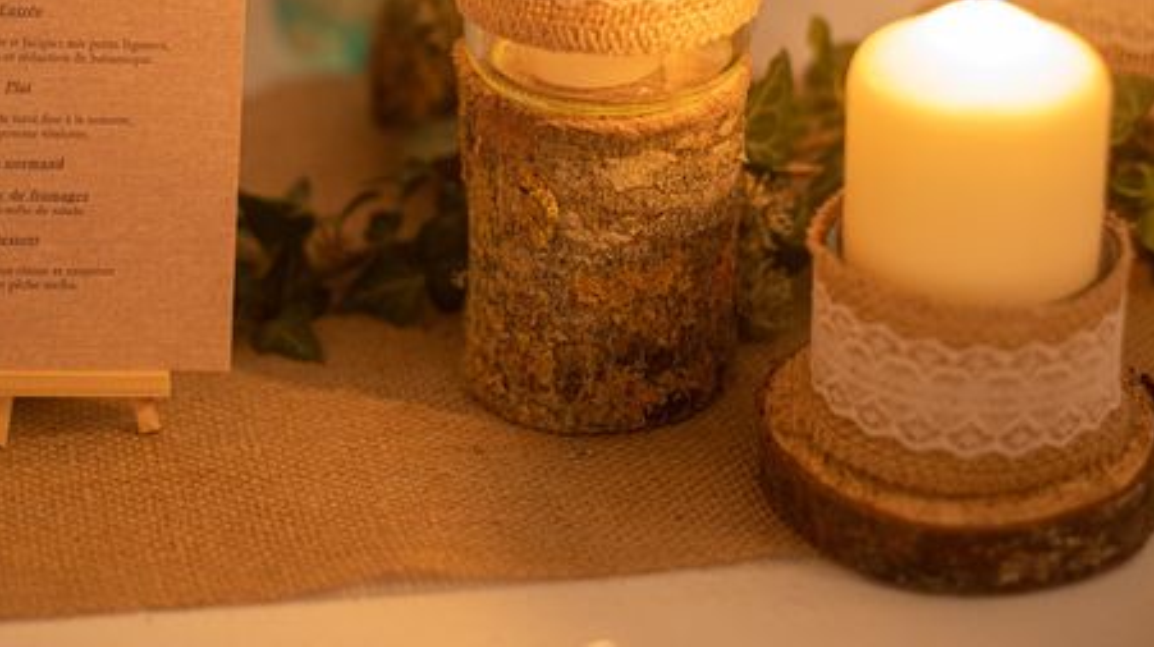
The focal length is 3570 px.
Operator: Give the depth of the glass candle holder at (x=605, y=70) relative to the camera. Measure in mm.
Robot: It's 881 millimetres away.
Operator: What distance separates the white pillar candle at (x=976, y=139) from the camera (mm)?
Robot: Approximately 823 millimetres.
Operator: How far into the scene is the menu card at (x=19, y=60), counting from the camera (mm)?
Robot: Maybe 883 millimetres.
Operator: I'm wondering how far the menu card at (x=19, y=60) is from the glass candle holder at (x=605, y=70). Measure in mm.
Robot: About 145 millimetres apart.
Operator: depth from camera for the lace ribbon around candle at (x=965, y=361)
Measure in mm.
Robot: Roughly 834 millimetres from the viewpoint.
